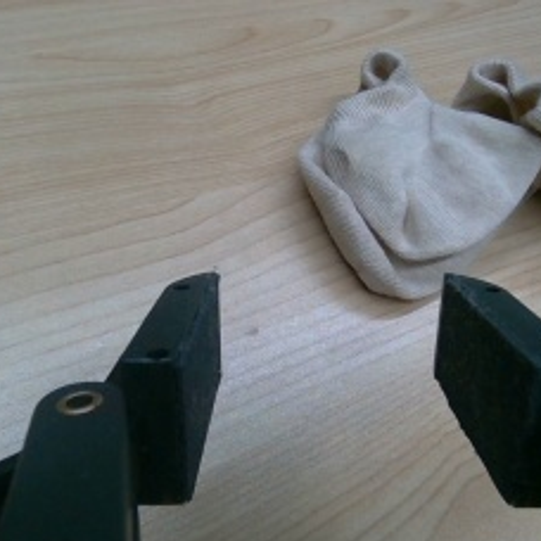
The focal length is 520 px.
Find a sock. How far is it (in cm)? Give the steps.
Position in the image: (421, 172)
Opposite edges: (326, 122), (487, 236)
Apparent span = sqrt((487 - 326)^2 + (236 - 122)^2) = 197 px
Real span: about 6.7 cm
Distance = focal length * real span / apparent span = 520 * 6.7 / 197 = 17.7 cm
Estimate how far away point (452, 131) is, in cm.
18.0
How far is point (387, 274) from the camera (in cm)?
15.8
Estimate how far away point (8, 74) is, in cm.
20.1
